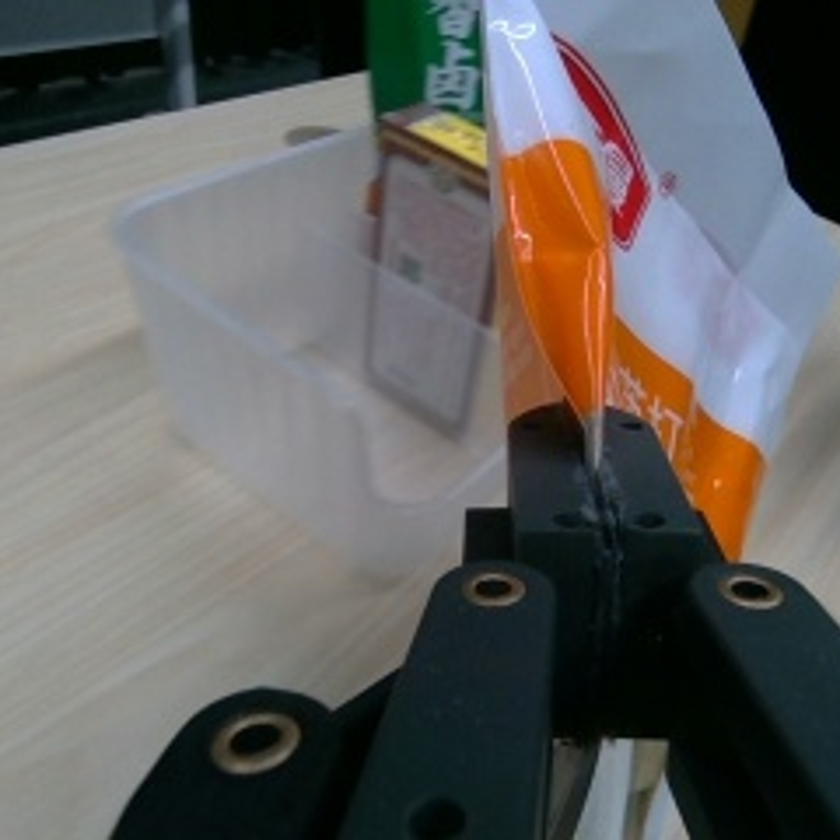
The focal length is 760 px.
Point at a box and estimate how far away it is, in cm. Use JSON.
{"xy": [246, 243], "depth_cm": 31.2}
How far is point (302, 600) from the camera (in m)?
0.27
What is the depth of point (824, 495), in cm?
36.0
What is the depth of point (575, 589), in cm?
7.9
